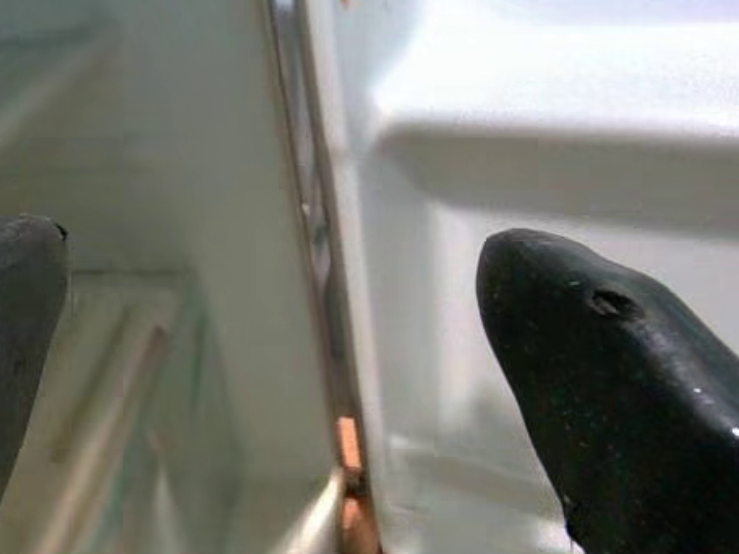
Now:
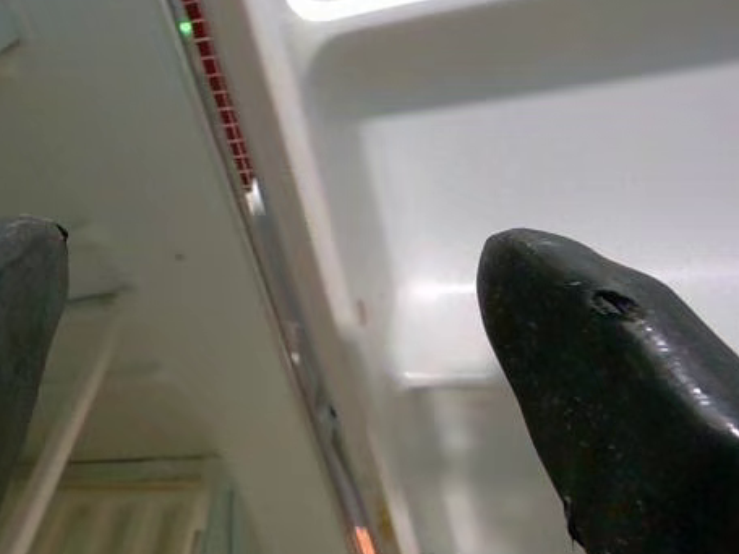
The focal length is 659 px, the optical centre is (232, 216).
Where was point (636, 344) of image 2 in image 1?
on the gripper
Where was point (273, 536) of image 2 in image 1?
[244, 391]
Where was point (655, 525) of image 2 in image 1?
on the gripper
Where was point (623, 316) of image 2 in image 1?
on the gripper
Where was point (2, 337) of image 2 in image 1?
on the gripper
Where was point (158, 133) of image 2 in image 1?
out of view
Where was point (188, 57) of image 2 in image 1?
out of view
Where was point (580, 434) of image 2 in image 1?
on the gripper
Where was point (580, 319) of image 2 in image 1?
on the gripper
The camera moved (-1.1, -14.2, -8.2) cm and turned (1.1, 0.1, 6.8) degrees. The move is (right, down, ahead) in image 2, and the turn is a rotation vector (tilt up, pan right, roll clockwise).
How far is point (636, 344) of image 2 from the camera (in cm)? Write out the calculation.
Match in image 1: it moves with the camera, so can't triangulate
Depth by eye ≈ 6.6 cm
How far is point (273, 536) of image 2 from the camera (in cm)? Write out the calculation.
Match in image 1: (244, 391)
Lens distortion: small
Without the rotation = (244, 391) rotated by (-1.1, -0.1, -6.8) degrees = (264, 402)
Shift in y = 402 - 536 = -134 px
Pixels from centre = 402 - 216 = 186 px
Depth = (focal length · move down - pixels from centre · move ahead) / shift = (659 · (-14.2) - 186 · (-8.2)) / (-134) = (-9357.8 - (-1525.2)) / (-134) = -7832.6 / (-134) = 58.5 cm
